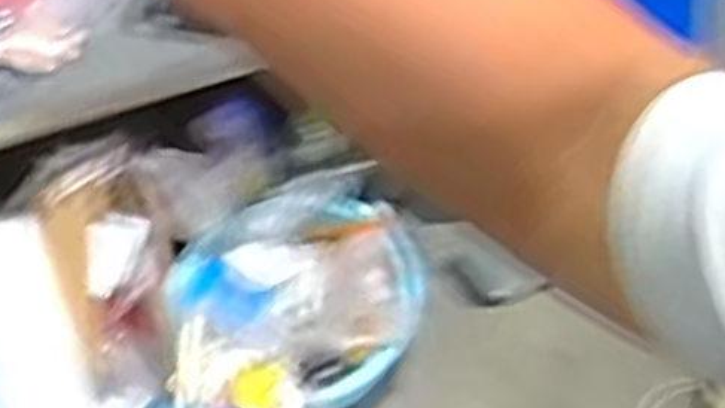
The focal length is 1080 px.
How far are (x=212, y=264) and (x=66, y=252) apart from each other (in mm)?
201

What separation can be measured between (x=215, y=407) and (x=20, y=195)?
0.395m

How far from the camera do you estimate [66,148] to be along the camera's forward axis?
4.816 ft

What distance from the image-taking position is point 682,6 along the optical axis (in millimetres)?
2260

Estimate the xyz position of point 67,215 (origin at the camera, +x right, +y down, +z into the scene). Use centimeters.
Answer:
(-39.8, 1.4, 147.2)

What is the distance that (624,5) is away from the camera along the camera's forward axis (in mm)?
314

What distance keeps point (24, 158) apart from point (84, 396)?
0.333 meters

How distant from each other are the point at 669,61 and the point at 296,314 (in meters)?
1.274

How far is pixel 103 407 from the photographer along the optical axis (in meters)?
1.351

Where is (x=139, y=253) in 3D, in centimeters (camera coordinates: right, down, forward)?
(-30.2, 6.7, 147.5)

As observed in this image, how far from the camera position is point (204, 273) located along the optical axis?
5.047ft

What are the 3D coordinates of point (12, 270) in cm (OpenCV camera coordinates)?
(-46.3, 8.7, 144.7)

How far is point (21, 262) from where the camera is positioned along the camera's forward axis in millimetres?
1450

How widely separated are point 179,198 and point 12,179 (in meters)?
0.222

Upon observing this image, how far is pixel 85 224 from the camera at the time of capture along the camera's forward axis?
1.469 m

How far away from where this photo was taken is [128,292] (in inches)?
54.40

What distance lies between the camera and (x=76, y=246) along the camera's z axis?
4.803 feet
